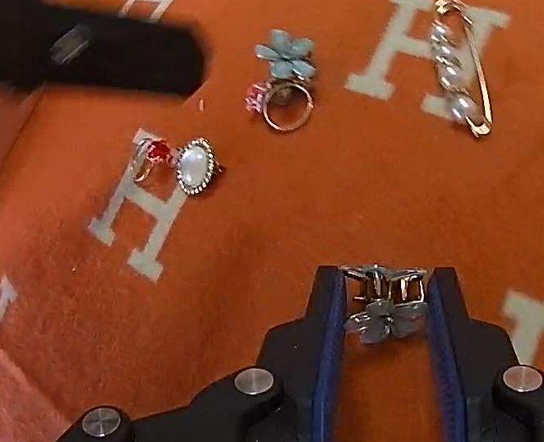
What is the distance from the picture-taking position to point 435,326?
0.099 metres

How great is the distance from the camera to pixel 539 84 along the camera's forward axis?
0.427 feet

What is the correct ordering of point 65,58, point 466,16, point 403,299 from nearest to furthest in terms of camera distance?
1. point 65,58
2. point 403,299
3. point 466,16

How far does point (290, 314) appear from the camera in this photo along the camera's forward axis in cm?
14.2

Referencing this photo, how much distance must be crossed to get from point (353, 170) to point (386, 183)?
0.011 metres

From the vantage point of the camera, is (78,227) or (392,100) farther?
(78,227)

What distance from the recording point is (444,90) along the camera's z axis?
14.3 cm

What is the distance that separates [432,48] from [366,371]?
4.01 inches

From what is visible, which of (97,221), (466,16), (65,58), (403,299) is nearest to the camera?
(65,58)

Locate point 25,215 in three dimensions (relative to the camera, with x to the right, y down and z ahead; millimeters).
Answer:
(-115, 0, 214)

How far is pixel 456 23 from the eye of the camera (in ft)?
0.491

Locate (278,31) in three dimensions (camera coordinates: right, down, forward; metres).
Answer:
(0.001, -0.063, 0.161)

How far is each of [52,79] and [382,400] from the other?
0.348ft

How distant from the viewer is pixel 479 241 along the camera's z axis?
0.408 ft

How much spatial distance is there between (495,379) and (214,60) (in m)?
0.159

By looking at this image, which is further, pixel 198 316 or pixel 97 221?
pixel 97 221

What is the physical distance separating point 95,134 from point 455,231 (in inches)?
6.09

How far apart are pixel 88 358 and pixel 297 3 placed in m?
0.154

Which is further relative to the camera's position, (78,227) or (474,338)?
(78,227)

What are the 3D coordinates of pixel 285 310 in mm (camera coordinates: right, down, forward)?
(3, 26, 143)

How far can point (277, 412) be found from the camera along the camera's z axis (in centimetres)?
7.9

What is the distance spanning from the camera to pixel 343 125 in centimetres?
15.5

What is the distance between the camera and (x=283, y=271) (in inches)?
5.79
